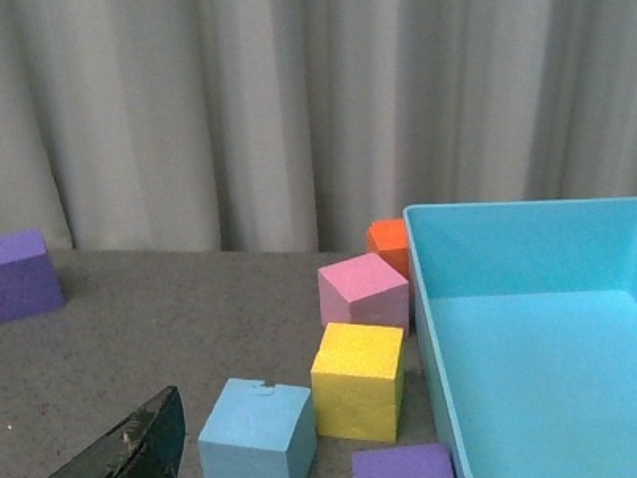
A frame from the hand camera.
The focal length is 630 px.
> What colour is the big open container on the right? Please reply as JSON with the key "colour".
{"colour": "light blue"}
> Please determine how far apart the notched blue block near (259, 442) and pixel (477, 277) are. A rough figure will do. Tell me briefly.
Approximately 308 mm.
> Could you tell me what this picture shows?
Several coloured blocks sit on a dark grey surface beside a light blue open container, with a grey curtain hanging behind them.
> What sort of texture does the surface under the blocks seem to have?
Fine, speckled texture
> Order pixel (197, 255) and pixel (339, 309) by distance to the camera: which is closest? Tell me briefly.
Pixel (339, 309) is nearer the lens.
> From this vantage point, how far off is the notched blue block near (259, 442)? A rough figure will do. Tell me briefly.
That's 397 mm.
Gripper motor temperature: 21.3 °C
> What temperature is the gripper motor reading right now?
The gripper motor is reading 21.3 °C.
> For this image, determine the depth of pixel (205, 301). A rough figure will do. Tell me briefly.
That's 645 mm.
